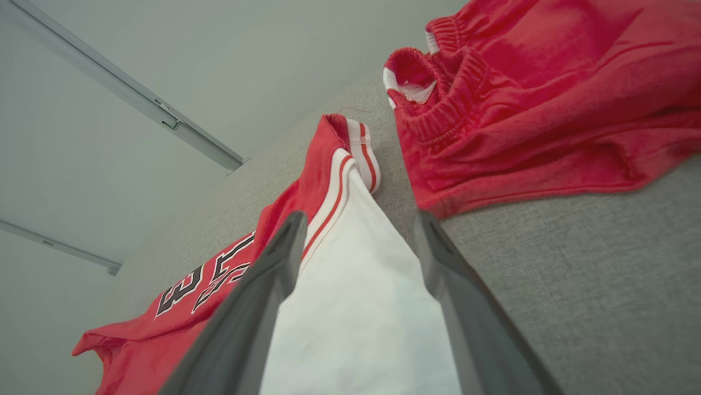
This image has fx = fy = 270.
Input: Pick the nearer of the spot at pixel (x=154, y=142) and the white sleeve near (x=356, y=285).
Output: The white sleeve near (x=356, y=285) is closer.
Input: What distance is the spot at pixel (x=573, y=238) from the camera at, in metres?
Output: Roughly 0.114 metres.
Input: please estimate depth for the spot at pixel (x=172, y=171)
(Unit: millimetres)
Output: About 819 millimetres.
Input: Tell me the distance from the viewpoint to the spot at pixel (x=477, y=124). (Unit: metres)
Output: The camera is 0.130 metres from the spot at pixel (x=477, y=124).
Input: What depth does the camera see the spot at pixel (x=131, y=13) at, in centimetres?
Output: 50.1 centimetres from the camera.
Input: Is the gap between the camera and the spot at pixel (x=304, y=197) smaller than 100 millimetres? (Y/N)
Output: N
